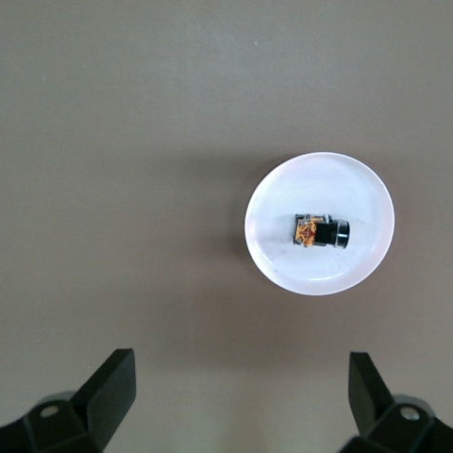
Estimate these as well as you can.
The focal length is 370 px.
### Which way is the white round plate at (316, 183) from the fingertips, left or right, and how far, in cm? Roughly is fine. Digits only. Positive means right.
7

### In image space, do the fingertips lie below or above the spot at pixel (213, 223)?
below

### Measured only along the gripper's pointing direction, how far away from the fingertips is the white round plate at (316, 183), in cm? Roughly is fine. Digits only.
30

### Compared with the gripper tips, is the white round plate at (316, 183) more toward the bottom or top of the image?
top

